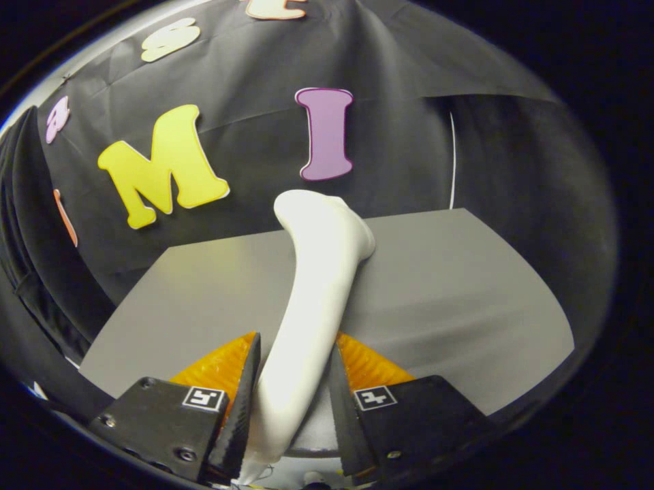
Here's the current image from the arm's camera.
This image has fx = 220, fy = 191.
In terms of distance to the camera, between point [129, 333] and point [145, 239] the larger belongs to point [145, 239].
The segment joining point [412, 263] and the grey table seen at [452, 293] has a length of 0.053 metres.
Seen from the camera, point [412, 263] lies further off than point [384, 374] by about 0.102 metres.
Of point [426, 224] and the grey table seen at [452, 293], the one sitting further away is point [426, 224].
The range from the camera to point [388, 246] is 0.220 metres.
